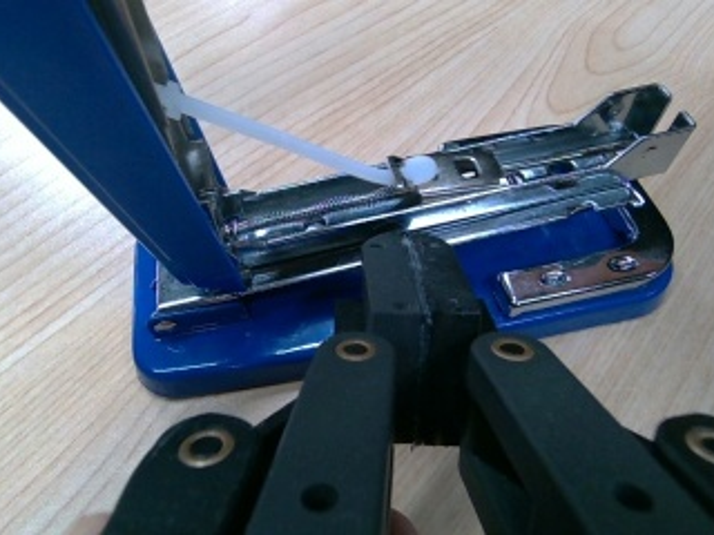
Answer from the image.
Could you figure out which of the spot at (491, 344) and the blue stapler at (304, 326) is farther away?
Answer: The blue stapler at (304, 326).
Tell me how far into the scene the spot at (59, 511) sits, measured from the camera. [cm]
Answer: About 9.9 cm.
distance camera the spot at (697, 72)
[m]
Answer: About 0.176 m.
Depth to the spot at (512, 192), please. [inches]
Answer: About 4.3 in.
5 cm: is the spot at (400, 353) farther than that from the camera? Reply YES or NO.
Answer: YES.
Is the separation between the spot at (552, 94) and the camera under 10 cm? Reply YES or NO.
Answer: NO.
